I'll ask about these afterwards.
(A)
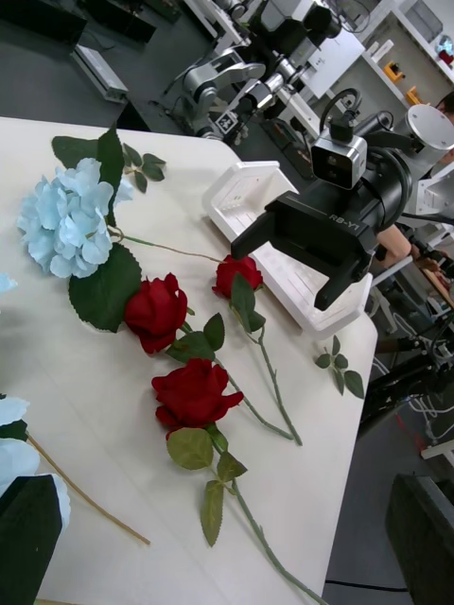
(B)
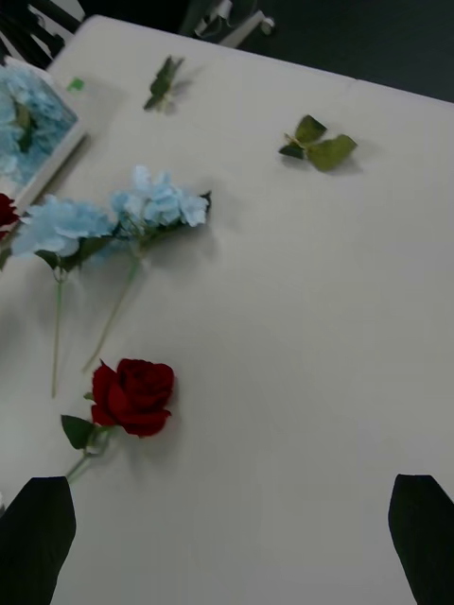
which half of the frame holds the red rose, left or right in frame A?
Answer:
left
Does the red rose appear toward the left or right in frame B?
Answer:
left
